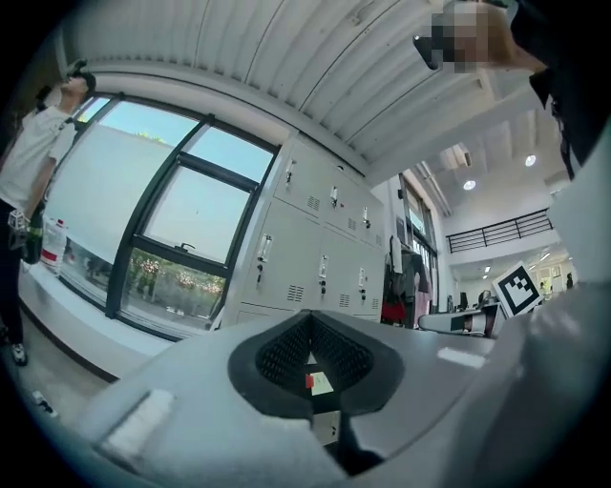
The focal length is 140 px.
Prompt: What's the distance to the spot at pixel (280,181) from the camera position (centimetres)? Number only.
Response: 64

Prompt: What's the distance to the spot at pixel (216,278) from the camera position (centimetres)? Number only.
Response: 104

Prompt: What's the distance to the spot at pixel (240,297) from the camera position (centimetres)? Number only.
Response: 45

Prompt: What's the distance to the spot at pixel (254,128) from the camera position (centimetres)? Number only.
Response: 137

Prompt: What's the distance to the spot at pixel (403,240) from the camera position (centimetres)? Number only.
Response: 223

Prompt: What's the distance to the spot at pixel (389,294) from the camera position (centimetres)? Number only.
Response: 133

